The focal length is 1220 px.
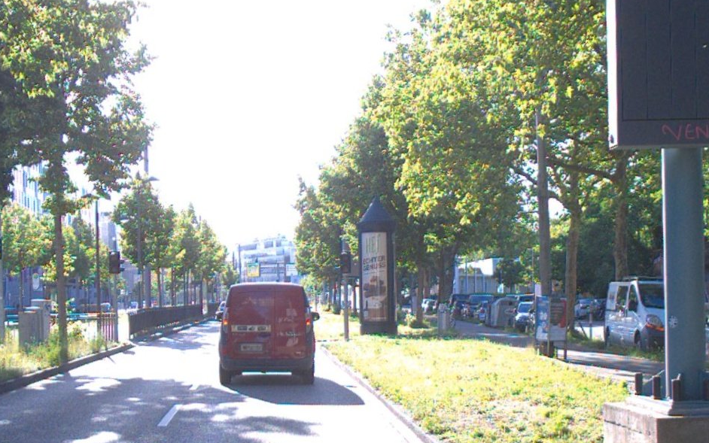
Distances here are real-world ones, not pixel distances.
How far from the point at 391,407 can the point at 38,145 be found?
1806 centimetres

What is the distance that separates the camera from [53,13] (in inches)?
577

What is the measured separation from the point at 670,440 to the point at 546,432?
2.79 metres

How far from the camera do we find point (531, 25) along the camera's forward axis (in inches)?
779

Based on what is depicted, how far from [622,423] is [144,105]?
26691 millimetres

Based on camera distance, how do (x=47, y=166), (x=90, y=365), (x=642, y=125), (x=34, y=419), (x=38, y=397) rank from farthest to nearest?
1. (x=47, y=166)
2. (x=90, y=365)
3. (x=38, y=397)
4. (x=34, y=419)
5. (x=642, y=125)

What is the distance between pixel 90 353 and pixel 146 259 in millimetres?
24358

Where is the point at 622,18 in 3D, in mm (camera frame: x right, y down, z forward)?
(2155, -1556, 10023)

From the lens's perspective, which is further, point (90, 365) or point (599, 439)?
point (90, 365)

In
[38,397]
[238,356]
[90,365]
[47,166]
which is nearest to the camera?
[38,397]

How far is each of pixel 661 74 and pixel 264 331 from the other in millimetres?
12094

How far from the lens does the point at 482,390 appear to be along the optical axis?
1710cm

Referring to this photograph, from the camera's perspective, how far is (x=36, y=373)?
2246 centimetres

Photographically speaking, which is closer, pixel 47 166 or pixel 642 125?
pixel 642 125

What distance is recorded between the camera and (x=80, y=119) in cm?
3397

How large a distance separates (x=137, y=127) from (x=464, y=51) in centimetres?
1361

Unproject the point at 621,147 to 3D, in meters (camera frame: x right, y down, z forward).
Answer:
(2.17, -0.57, 10.08)

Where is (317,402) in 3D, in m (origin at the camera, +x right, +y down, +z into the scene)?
(-0.55, 2.54, 17.87)

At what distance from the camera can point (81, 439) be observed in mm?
13012

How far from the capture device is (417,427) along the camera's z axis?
14.2m

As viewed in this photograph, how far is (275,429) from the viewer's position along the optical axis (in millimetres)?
13955

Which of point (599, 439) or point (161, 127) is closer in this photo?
point (599, 439)

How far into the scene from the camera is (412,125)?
34.0 m
